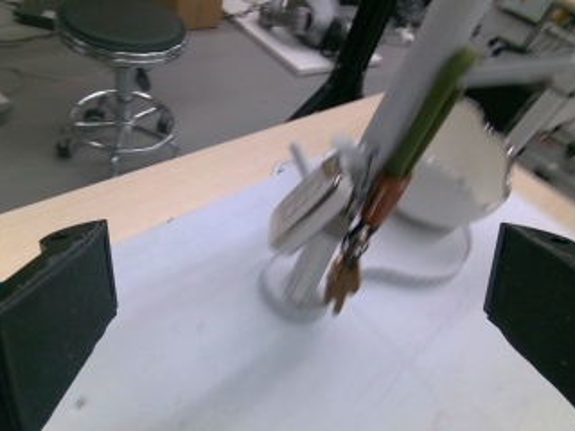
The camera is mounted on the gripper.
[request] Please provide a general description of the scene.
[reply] A table with a light wooden edge and a white covering holds a pale stand from which several items hang, including a small pale device with buttons and a strap with a hand-shaped brown charm. A whitish bowl-like object is beside the stand, and dark gripper fingers appear at the left and right edges. In the background, a round stool and assorted equipment stand on a grey floor.
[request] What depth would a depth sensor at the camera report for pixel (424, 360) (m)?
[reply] 0.301m.
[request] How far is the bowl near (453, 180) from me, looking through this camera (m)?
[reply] 0.321m.
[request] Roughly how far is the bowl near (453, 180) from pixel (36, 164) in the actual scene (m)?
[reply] 1.182m.
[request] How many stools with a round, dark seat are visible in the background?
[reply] There is one such stool visible.
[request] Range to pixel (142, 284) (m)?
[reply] 0.272m.
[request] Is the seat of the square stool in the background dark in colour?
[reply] The seat is dark, but the stool is round rather than square.
